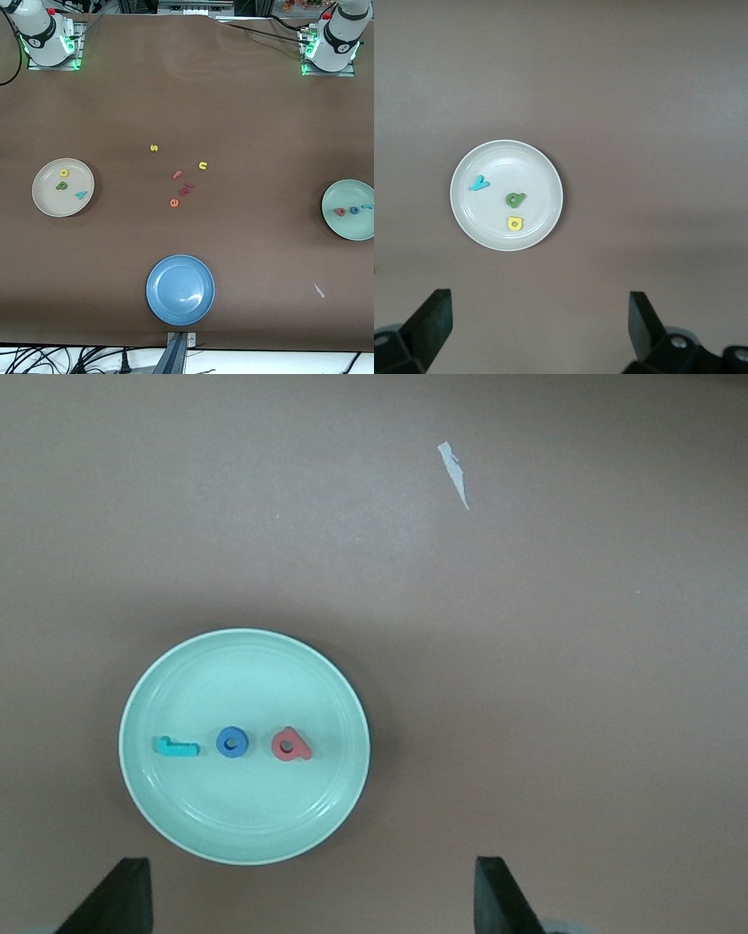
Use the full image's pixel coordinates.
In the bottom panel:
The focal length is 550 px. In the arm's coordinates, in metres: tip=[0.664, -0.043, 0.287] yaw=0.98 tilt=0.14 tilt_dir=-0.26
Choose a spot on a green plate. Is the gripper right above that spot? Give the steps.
Green plate: pixel (245, 684)
Spot straight below the gripper: (320, 665)
Gap right in the picture: about -0.062 m
Gap up in the picture: about -0.017 m
Picture right, in the arm's axes = (cos(yaw), sin(yaw)) = (cos(0.98), sin(0.98)) = (0.557, 0.830)
Picture up, in the arm's axes = (-sin(yaw), cos(yaw)) = (-0.830, 0.557)
Move = gap right * picture right + gap up * picture up = -0.062 * (0.557, 0.830) + (-0.017) * (-0.830, 0.557) = (-0.020, -0.061) m
Target = tip + move = (0.664, -0.043) + (-0.020, -0.061) = (0.644, -0.104) m
Distance to move = sqrt((-0.020)^2 + (-0.061)^2) = 0.064 m
Lined up (within 0.02 m)? 0.064 >= 0.02, so no
